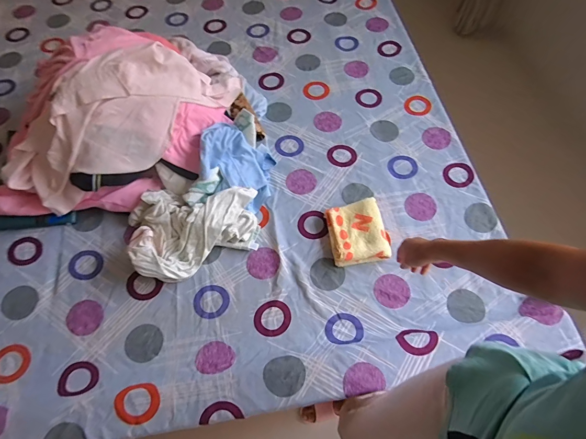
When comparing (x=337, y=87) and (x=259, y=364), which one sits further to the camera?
(x=337, y=87)

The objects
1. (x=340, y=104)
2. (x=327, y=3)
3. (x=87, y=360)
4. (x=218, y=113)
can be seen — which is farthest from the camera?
(x=327, y=3)

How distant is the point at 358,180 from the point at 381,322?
42.4 centimetres

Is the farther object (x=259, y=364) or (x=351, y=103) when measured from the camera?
(x=351, y=103)

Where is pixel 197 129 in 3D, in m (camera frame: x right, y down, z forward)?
(-0.272, -0.255, 0.942)

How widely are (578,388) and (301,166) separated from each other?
0.898m

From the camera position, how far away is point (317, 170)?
3.433 feet

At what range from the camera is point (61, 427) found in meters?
0.720

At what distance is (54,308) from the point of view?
867mm

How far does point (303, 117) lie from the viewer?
1137 millimetres

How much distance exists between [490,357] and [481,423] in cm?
9.9

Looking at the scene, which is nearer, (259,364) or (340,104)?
(259,364)

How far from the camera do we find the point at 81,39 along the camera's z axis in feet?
2.784

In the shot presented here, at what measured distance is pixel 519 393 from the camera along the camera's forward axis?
377mm

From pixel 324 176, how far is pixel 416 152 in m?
0.314

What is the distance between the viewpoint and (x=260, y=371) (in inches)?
29.63

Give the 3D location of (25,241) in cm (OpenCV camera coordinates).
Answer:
(-76.2, 6.3, 94.2)

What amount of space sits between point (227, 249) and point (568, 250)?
2.456 ft

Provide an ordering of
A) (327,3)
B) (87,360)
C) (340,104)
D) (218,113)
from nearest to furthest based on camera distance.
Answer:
(87,360) < (218,113) < (340,104) < (327,3)

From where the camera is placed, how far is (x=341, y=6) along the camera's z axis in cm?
135.9

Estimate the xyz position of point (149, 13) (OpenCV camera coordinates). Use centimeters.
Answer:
(-58.0, -83.3, 133.6)

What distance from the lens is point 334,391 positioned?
0.730m

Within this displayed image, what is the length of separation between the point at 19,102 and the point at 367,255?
4.308 ft
